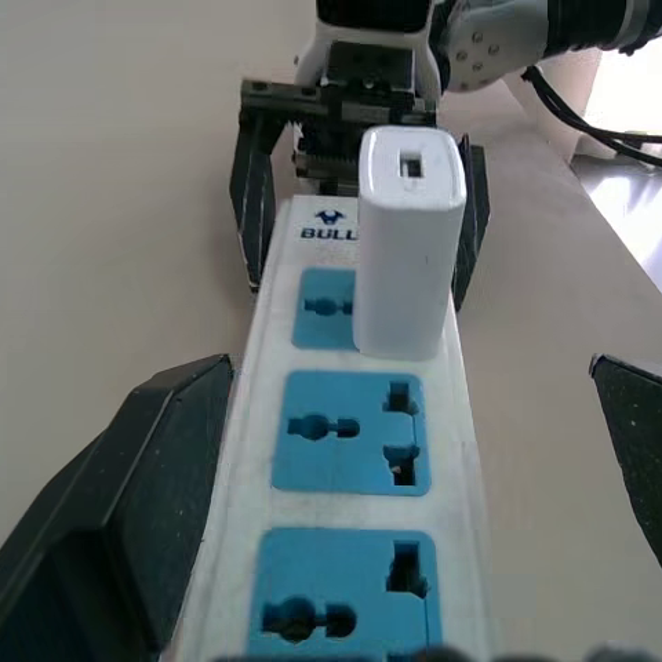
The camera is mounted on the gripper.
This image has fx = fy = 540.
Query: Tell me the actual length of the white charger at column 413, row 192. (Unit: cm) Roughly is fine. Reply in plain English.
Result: Somewhere around 5 cm.
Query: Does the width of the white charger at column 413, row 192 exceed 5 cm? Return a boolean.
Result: False
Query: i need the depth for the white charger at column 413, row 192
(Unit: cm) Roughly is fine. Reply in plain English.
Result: It's about 11 cm away.
